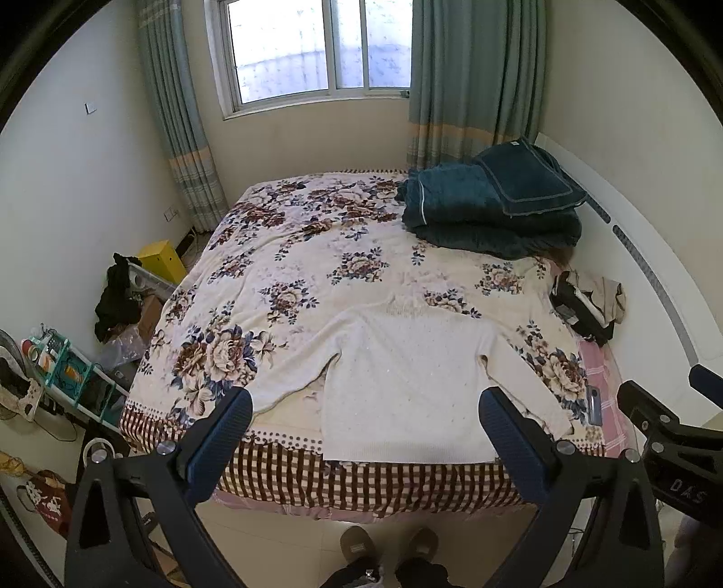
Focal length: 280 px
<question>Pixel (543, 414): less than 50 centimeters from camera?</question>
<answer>No.</answer>
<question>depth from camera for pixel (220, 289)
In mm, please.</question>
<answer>~1056 millimeters.</answer>
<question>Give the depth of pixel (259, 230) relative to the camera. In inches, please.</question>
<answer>~51.6 inches.</answer>
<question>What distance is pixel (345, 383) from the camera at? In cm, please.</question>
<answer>~78.0 centimeters.</answer>
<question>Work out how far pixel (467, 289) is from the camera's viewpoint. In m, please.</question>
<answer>~1.017 meters.</answer>
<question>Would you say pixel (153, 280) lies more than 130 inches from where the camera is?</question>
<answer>No.</answer>
